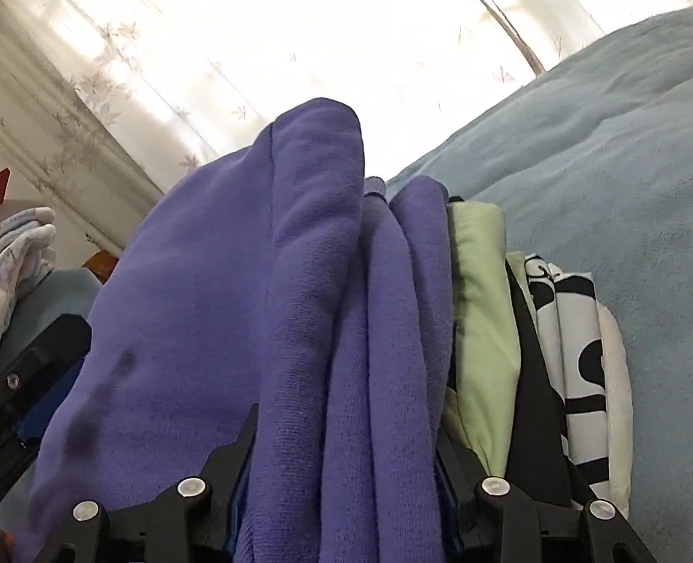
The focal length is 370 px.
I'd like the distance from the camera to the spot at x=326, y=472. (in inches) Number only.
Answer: 3.1
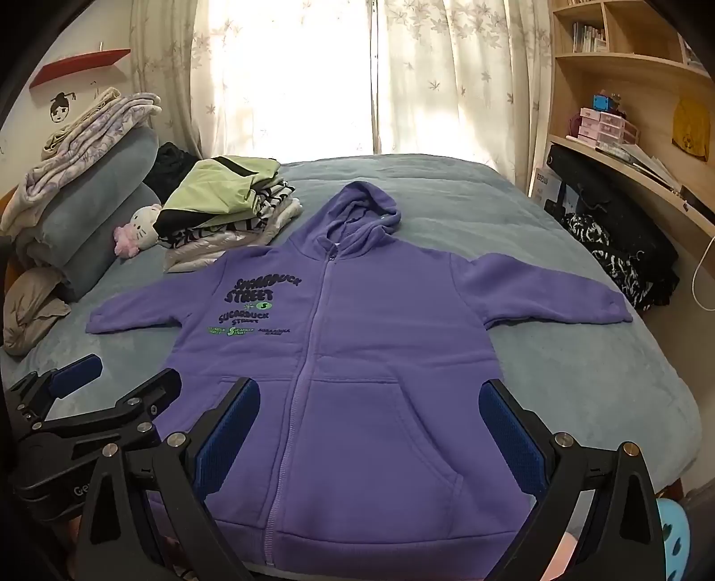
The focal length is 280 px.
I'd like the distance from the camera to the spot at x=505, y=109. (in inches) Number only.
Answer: 46.4
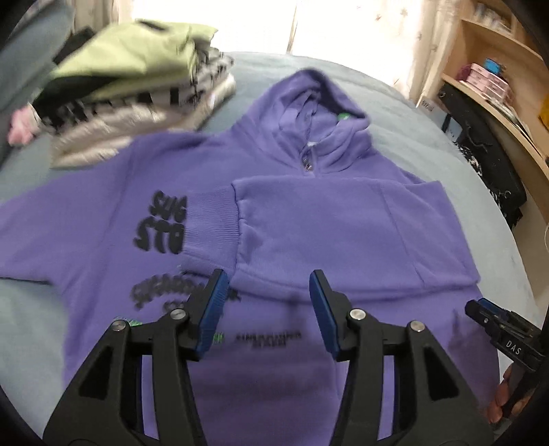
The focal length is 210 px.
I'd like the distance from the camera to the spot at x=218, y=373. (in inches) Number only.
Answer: 4.7
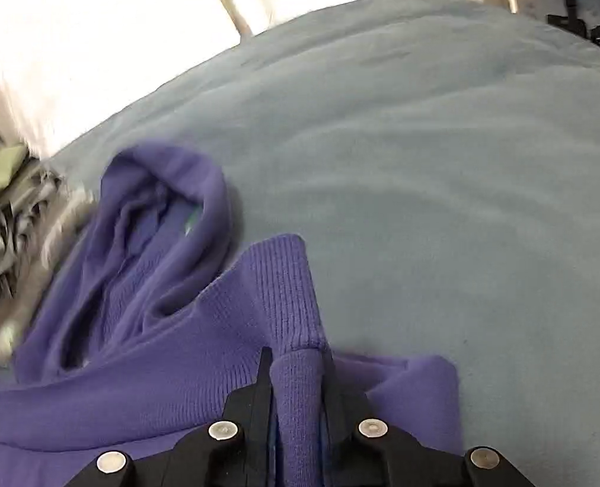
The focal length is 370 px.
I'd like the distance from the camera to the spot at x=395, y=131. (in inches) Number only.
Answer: 12.5
